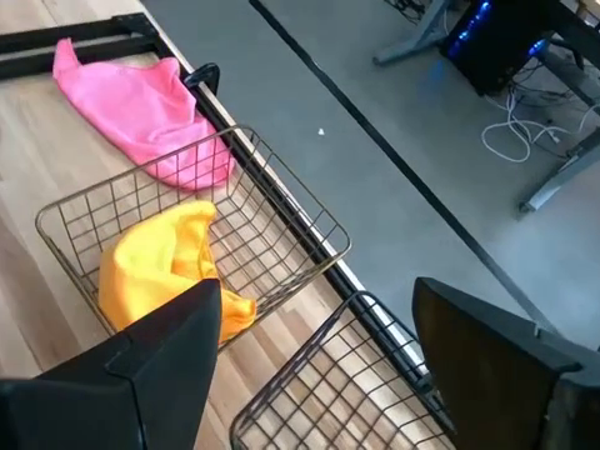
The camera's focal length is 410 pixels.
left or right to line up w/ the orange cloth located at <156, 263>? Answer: I'd say left.
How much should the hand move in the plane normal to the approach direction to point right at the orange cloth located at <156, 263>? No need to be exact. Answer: The gripper should go 149 mm left and 134 mm down.
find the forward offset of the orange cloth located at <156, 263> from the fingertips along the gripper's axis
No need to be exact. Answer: Approximately 295 mm.
